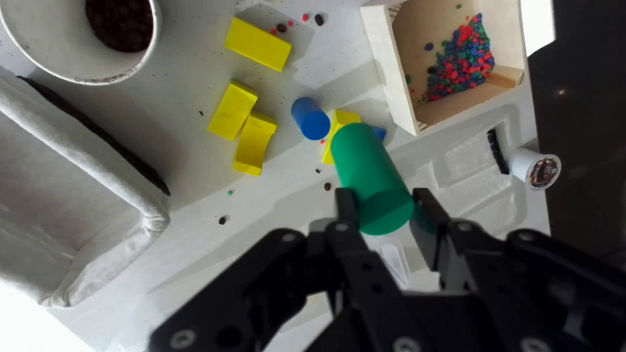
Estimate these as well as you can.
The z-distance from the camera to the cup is 26.3 cm.
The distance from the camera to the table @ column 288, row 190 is 42.9 cm.
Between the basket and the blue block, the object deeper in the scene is the blue block.
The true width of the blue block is 2.7 cm.
